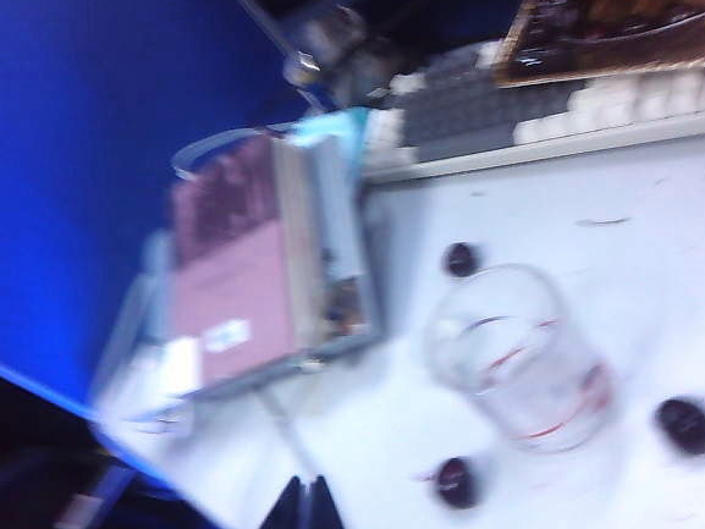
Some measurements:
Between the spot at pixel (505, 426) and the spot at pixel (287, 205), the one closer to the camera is the spot at pixel (505, 426).
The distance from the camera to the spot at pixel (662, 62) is 14.8 in.
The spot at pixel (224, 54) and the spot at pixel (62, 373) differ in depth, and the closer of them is the spot at pixel (62, 373).
